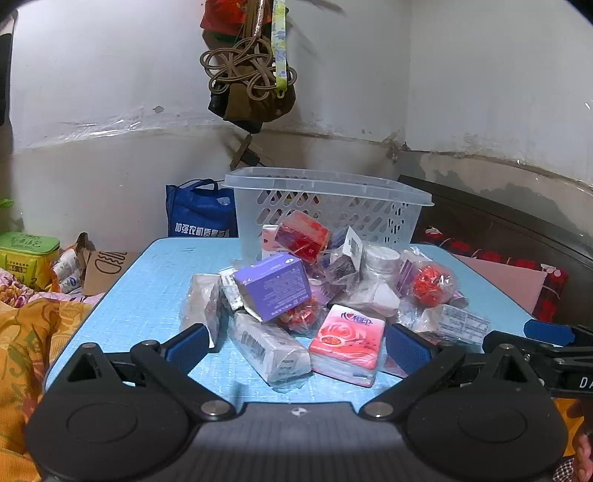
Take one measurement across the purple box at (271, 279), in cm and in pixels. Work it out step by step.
Actual span: about 4.9 cm
Endpoints: (263, 260), (285, 311)
Apparent span = sqrt((285 - 263)^2 + (311 - 260)^2) = 56 px
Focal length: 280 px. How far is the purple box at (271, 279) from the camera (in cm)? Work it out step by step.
Distance from the camera = focal length * actual span / apparent span = 280 * 4.9 / 56 = 24.5 cm
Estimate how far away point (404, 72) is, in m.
1.13
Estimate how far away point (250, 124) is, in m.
0.85
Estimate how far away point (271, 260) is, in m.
0.25
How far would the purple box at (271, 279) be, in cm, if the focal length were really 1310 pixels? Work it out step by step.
Distance from the camera = focal length * actual span / apparent span = 1310 * 4.9 / 56 = 114.6 cm
